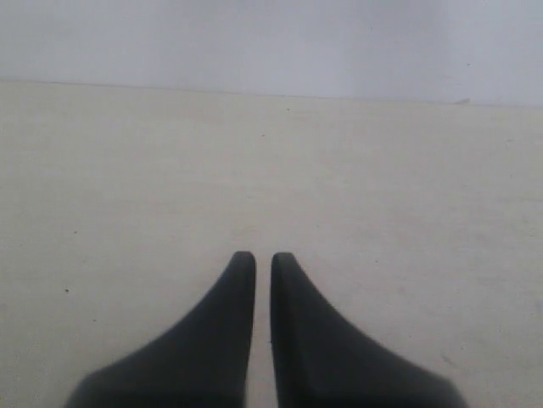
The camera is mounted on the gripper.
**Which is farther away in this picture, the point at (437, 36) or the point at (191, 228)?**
The point at (437, 36)

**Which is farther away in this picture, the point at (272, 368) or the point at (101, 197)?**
The point at (101, 197)

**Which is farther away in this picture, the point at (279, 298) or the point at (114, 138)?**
The point at (114, 138)

